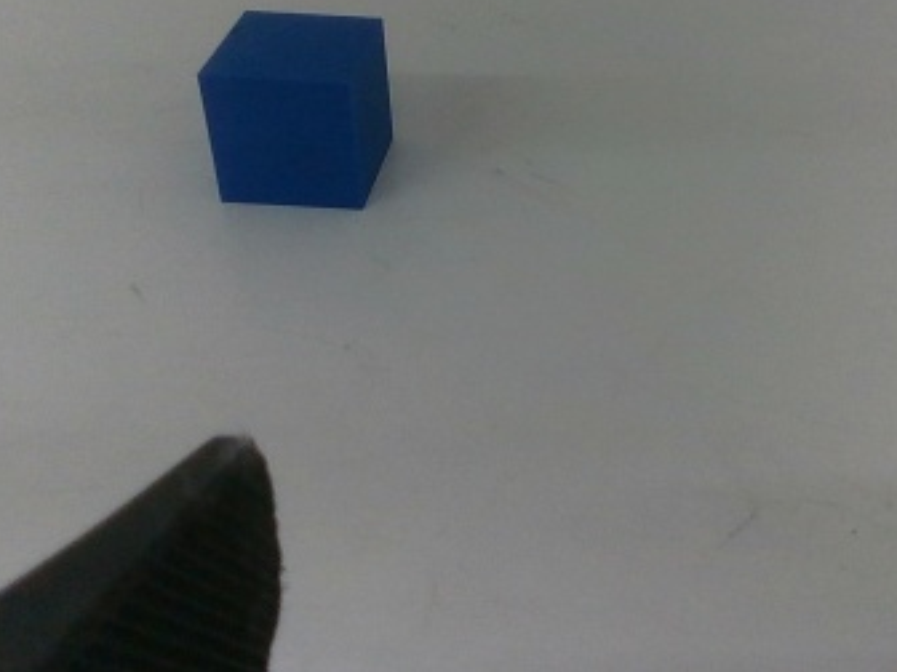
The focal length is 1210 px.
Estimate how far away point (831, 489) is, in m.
0.327
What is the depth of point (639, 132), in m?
0.484
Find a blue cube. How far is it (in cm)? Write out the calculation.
Pixel: (294, 108)
Edge pixels: (290, 203), (299, 14)
Size in the image = √((299 - 290)² + (203 - 14)²) = 189 px
Physical size ≈ 6.8 cm
Depth = focal length × physical size / size in the image = 1210 × 6.8 / 189 = 43.5 cm
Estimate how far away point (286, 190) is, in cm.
43.0
